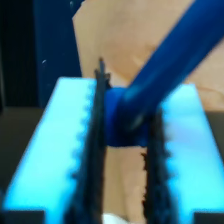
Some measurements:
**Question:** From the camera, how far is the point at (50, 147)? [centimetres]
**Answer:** Roughly 8.2 centimetres

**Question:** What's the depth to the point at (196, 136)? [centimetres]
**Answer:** Roughly 8.6 centimetres

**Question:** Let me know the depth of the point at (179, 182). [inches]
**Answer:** Roughly 2.9 inches

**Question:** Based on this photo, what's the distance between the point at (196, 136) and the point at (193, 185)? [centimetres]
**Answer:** Roughly 1.6 centimetres

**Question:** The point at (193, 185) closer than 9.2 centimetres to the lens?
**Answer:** Yes

